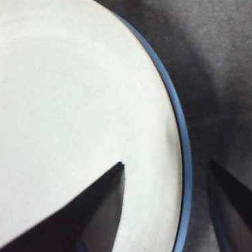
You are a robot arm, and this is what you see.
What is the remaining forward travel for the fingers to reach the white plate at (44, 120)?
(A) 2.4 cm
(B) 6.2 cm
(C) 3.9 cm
B
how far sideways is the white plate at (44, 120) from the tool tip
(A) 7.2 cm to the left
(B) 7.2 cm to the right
A
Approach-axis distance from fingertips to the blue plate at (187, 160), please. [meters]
0.008 m
